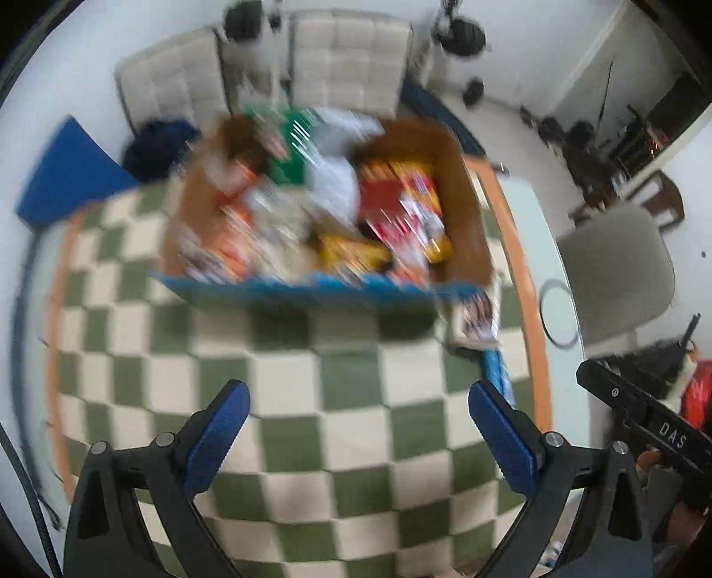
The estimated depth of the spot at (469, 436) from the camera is 12 in.
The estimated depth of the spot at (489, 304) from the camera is 12 in.
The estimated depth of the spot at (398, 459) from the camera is 11 in.
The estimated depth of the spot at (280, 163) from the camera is 10 in.
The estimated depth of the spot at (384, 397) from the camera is 12 in.
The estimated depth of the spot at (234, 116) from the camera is 11 in.
